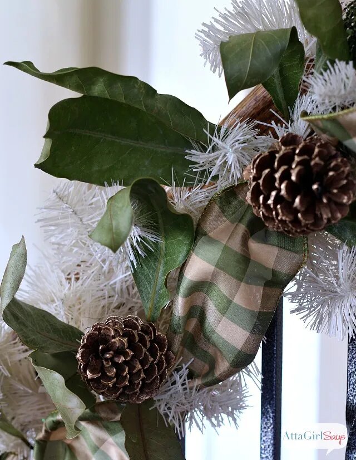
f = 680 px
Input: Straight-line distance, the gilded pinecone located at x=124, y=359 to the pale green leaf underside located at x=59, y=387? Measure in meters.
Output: A string stretched from the gilded pinecone located at x=124, y=359 to the pale green leaf underside located at x=59, y=387 would measure 0.046 m.
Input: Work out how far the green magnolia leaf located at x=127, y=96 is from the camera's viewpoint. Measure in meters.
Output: From the lens, the green magnolia leaf located at x=127, y=96 is about 0.434 m away.
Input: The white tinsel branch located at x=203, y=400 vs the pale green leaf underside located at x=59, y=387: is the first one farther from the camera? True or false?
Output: true
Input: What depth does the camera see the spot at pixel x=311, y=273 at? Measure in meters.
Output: Looking through the camera, the spot at pixel x=311, y=273 is about 0.442 m away.
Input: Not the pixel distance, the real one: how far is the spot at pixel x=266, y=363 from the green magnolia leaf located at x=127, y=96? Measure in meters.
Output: The estimated distance from the green magnolia leaf located at x=127, y=96 to the spot at pixel x=266, y=363 is 0.258 m.
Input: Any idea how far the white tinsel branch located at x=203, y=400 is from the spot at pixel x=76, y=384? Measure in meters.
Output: In the real scene, the white tinsel branch located at x=203, y=400 and the spot at pixel x=76, y=384 are separated by 0.090 m, point to point.
